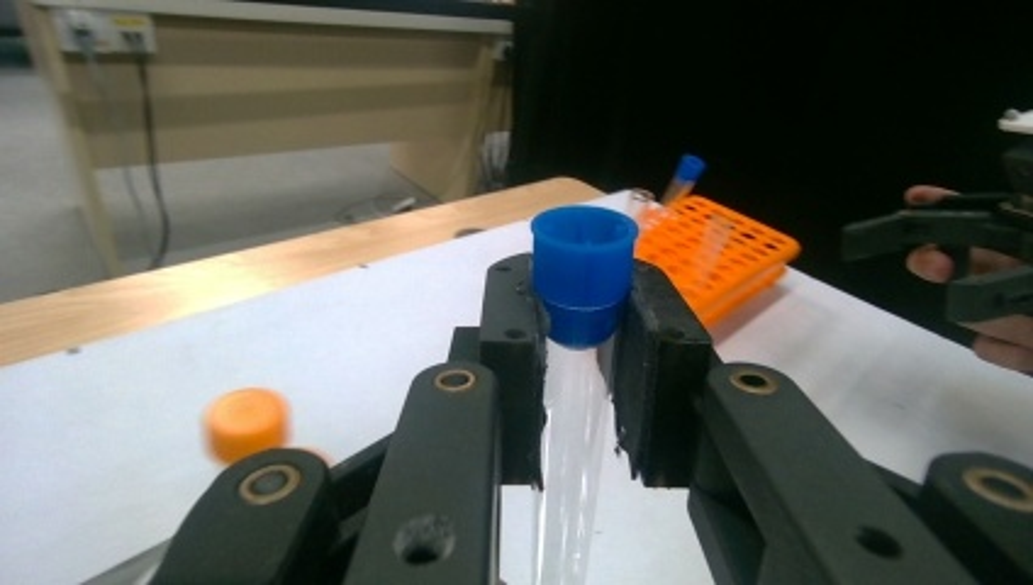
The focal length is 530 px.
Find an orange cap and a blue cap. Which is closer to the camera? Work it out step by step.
Orange cap: pixel (244, 418), depth ≈ 14.3 cm
Blue cap: pixel (583, 257), depth ≈ 8.8 cm
Compare the depths: 8.8 < 14.3
Closer to the camera: blue cap
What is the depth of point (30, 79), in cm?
268.3
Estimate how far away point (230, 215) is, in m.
1.769
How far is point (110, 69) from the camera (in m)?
1.168
